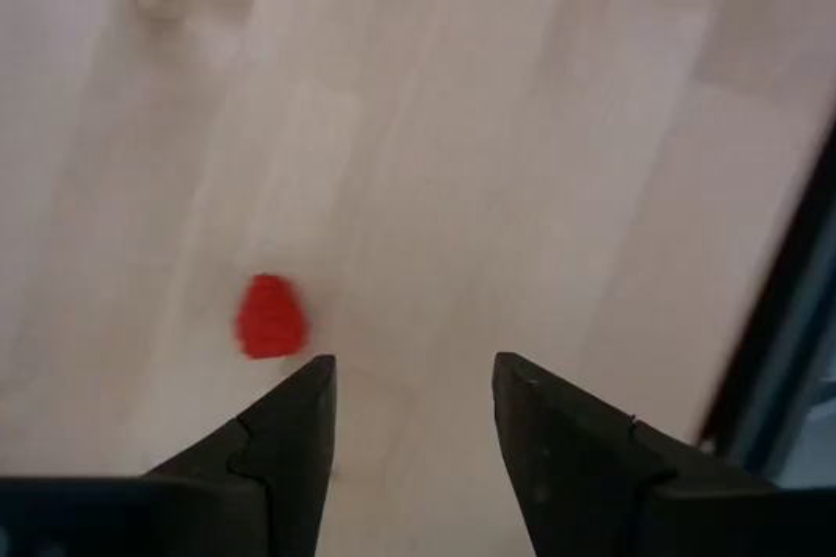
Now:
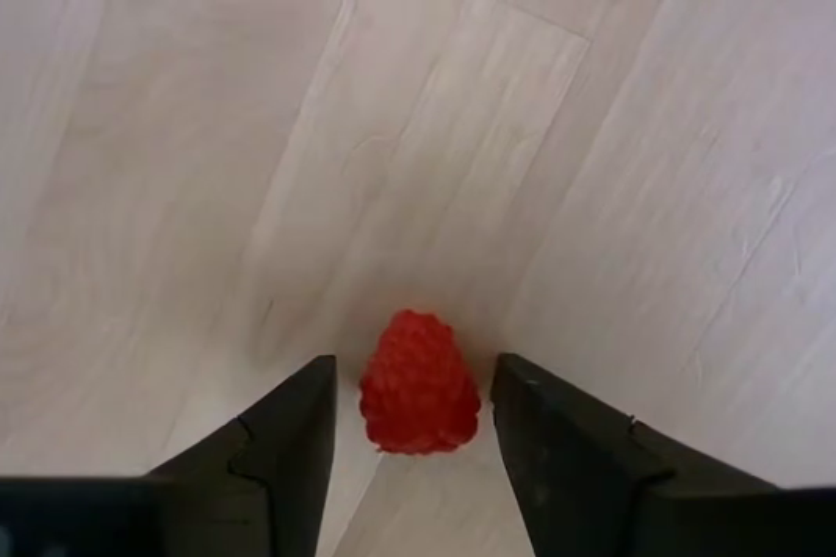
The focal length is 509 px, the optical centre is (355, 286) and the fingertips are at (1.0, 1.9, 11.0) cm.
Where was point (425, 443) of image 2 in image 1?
[274, 351]
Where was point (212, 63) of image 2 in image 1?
[148, 127]
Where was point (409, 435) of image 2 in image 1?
[265, 347]
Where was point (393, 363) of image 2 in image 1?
[255, 306]
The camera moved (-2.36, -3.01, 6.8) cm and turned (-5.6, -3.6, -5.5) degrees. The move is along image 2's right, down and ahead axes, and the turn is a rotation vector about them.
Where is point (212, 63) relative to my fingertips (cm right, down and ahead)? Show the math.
In image 1: (148, 127)
Lens distortion: small, but there's too little parallax to triangulate reliably
Depth ≈ 9.9 cm
Right of the camera = (x − centre x) × depth ÷ focal length = (212 − 355) × 9.9 ÷ 509 = -2.8 cm
Down from the camera = (y − centre y) × depth ÷ focal length = (63 − 286) × 9.9 ÷ 509 = -4.3 cm
From the fingertips = (right, down, depth) − fingertips = (-2.8, -4.3, 9.9) − (1.0, 1.9, 11.0) = (-3.8, -6.2, -1.1) cm
Between the fingers? no
